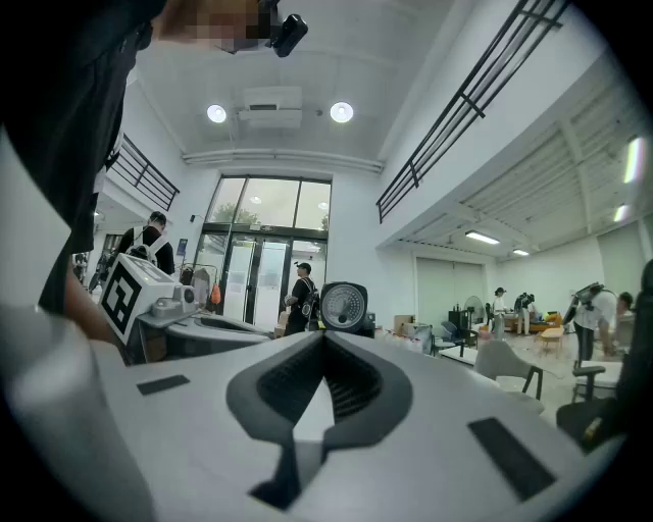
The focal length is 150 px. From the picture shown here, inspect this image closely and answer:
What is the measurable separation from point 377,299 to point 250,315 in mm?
3041

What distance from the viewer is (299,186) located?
4.227 m

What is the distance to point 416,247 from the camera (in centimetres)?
388.1

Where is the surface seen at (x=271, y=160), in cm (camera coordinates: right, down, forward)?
(-161.3, -283.2, 390.0)

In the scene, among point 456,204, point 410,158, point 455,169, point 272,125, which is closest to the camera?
point 455,169

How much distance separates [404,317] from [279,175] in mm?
5221

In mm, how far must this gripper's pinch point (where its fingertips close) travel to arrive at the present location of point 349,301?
744

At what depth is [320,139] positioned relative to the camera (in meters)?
3.559

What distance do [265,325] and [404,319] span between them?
131.34 inches

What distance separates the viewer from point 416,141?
7.603 feet

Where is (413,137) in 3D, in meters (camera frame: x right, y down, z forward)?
(1.759, -2.465, 2.412)

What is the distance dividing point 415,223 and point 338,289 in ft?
7.557

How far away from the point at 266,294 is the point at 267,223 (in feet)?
5.975

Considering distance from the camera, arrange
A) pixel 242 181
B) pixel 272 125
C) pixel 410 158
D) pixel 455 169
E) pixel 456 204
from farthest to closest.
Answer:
pixel 242 181 > pixel 272 125 > pixel 410 158 > pixel 456 204 > pixel 455 169

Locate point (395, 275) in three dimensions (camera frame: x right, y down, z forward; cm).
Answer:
(170.3, 45.2, 366.0)

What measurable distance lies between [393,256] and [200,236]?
5119 mm

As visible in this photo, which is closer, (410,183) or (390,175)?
(410,183)

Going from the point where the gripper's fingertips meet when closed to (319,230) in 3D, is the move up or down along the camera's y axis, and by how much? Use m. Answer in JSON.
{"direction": "up", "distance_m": 0.753}

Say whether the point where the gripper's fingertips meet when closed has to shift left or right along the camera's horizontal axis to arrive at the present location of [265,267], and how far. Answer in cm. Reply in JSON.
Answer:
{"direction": "left", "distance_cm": 151.2}

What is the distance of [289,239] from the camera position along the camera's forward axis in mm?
3866

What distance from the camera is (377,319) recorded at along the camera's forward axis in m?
3.369

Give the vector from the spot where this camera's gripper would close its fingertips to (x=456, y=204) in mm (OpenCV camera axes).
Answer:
(2066, -906, 1850)

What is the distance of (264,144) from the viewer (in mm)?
3570

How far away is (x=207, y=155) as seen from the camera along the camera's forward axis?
336.9 cm

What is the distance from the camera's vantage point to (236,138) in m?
3.367

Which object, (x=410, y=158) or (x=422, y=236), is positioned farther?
(x=422, y=236)

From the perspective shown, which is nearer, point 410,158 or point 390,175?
point 410,158
